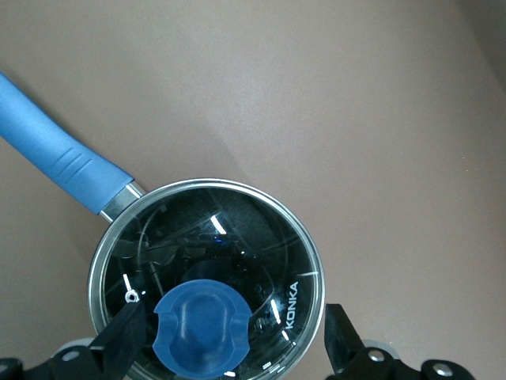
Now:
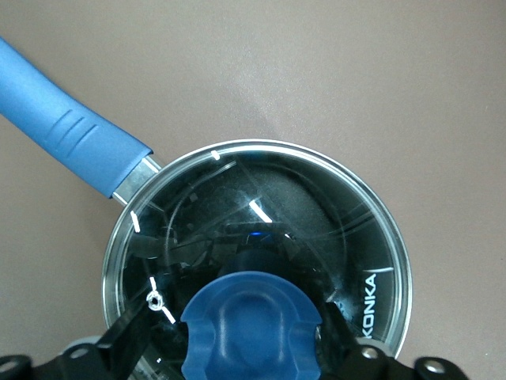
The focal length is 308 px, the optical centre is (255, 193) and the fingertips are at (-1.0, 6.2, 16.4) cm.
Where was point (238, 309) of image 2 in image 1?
[195, 305]
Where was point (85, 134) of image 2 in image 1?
[82, 166]
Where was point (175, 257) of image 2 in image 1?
[147, 257]
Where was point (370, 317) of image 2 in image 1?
[292, 312]
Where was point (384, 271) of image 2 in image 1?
[308, 275]
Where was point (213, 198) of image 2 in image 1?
[181, 211]
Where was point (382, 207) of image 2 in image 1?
[306, 233]
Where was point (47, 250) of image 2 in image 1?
[32, 251]
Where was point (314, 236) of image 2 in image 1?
[259, 246]
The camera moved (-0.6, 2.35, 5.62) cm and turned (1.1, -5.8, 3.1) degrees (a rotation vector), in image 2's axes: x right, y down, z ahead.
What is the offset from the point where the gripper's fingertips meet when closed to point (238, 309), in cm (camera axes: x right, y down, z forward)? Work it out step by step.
Match in image 1: (195, 305)
Lens distortion: small
With the camera's turn undone = (195, 305) rotated by (-1.1, 5.8, -3.1) degrees = (233, 312)
Disparity in x = 233 − 238 = -5 px, too small to triangulate
Depth ≈ 13.1 cm
Right of the camera = (x − centre x) × depth ÷ focal length = (238 − 255) × 13.1 ÷ 308 = -0.7 cm
Down from the camera = (y − centre y) × depth ÷ focal length = (309 − 193) × 13.1 ÷ 308 = 4.9 cm
Offset = (right, down, depth) − fingertips = (-0.7, 4.9, 13.1) − (-1.0, 6.2, 16.4) = (0.3, -1.3, -3.3) cm
Would the fingertips close on that exact spot? maybe
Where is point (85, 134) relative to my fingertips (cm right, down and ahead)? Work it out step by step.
Match in image 1: (82, 166)
Lens distortion: small
With the camera's turn undone = (82, 166) rotated by (-1.1, 5.8, -3.1) degrees = (120, 181)
Disparity in y = 181 − 134 = 47 px
Pixels from centre = 181 − 193 = -12 px
Depth = (focal length × move down − pixels from centre × move ahead) ÷ disparity = (308 × 2.35 − (-12) × 5.62) ÷ 47 = (723.8 − (-67.44)) ÷ 47 = 791.24 ÷ 47 = 16.8 cm
Right of the camera ≈ -9.4 cm
Down from the camera ≈ -3.3 cm
Offset = (right, down, depth) − fingertips = (-9.4, -3.3, 16.8) − (-1.0, 6.2, 16.4) = (-8.4, -9.5, 0.4) cm
Would the fingertips close on that exact spot? no
